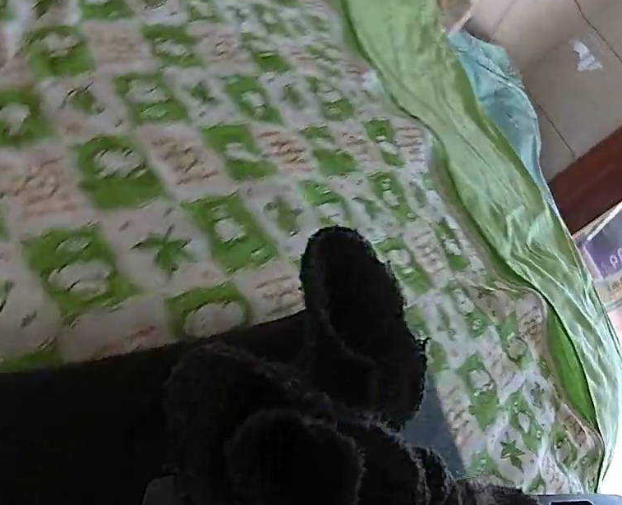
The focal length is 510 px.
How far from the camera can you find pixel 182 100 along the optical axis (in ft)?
0.919

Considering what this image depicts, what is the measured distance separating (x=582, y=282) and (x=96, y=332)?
594mm

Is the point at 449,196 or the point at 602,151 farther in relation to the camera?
the point at 602,151

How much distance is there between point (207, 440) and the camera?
0.096 m

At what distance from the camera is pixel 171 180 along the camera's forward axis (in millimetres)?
242

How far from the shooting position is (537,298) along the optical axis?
0.404 meters

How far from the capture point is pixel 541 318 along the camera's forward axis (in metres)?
0.402

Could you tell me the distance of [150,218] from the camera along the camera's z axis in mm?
219

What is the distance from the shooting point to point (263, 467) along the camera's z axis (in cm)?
9.1

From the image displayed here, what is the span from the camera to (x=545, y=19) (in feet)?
4.723

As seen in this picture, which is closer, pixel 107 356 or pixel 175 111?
pixel 107 356

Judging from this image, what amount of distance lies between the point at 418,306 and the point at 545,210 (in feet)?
1.366

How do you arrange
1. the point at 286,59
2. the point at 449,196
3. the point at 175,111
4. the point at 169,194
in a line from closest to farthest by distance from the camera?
the point at 169,194 < the point at 175,111 < the point at 286,59 < the point at 449,196

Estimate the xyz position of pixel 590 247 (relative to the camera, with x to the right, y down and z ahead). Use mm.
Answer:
(1273, -54, 2058)

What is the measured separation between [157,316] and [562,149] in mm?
1869

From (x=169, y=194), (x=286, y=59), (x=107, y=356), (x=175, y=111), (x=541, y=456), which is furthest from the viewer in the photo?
(x=286, y=59)

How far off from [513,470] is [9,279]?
11.64 inches

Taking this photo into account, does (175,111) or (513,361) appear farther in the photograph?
(513,361)

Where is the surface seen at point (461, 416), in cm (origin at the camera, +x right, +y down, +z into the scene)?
(9.0, 9.3, 27.6)

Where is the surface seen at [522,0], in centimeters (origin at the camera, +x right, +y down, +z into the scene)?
(65.0, -76.3, 129.9)

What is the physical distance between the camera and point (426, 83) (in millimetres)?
605

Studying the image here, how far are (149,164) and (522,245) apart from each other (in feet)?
1.386

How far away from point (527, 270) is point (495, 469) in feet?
0.878
